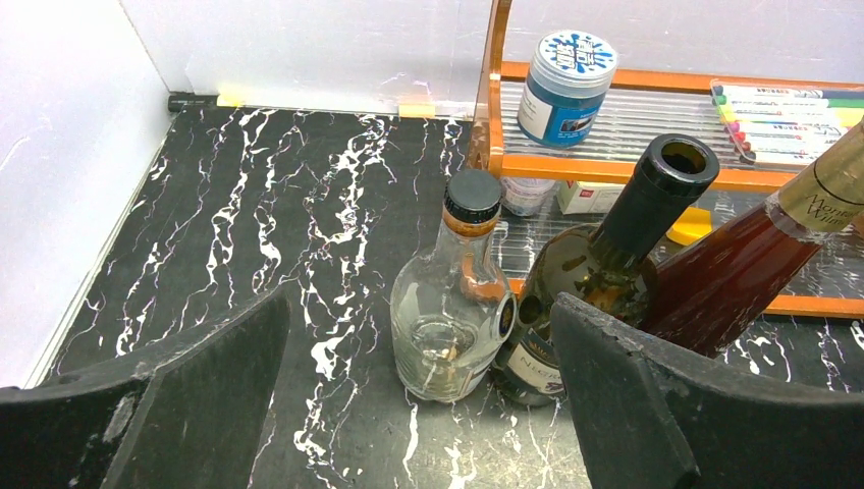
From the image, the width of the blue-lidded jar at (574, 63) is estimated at 6.0 cm.
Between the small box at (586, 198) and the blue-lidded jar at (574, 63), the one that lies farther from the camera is the small box.
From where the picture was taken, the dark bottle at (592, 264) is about 24.4 cm away.
